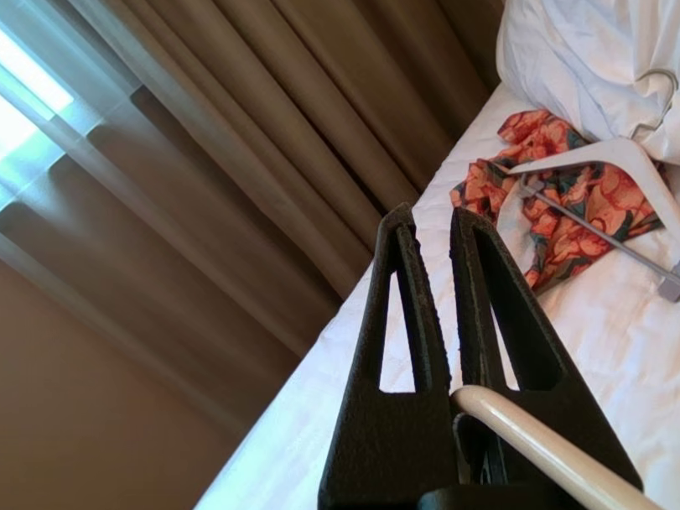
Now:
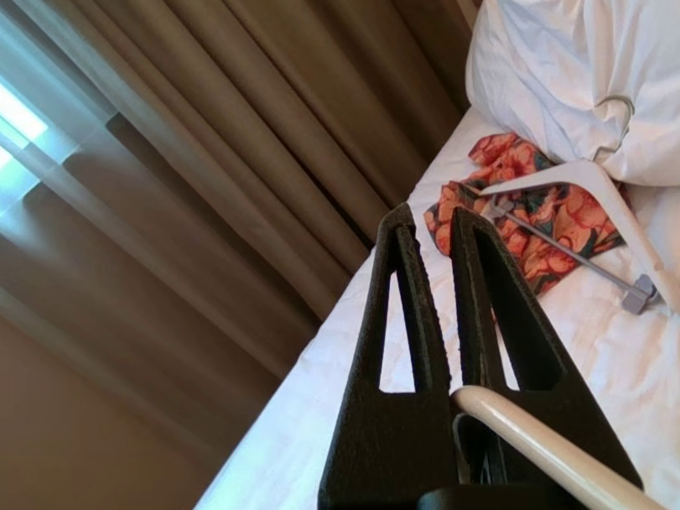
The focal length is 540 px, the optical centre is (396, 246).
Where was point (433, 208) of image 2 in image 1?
[460, 186]
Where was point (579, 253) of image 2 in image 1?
[613, 236]
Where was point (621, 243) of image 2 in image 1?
[659, 226]
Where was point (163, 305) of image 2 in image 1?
[186, 280]
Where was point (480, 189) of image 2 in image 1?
[509, 168]
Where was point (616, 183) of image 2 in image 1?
[656, 162]
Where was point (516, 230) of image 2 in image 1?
[546, 210]
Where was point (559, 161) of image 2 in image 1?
[594, 139]
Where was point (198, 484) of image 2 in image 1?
[218, 457]
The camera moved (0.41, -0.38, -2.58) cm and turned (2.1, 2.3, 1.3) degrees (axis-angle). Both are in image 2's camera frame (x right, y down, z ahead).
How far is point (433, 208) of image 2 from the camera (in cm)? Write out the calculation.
Match in image 1: (460, 186)
Lens distortion: small
With the camera's turn undone = (460, 186) rotated by (-2.1, -2.3, -1.3) degrees = (437, 205)
Parallax in x = 437 − 433 = 4 px, too small to triangulate
Depth ≈ 102.9 cm
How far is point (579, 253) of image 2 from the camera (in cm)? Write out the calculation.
Match in image 1: (613, 236)
Lens distortion: small
With the camera's turn undone = (613, 236) rotated by (-2.1, -2.3, -1.3) degrees = (588, 251)
Parallax in x = 588 − 579 = 9 px, too small to triangulate
Depth ≈ 79.0 cm
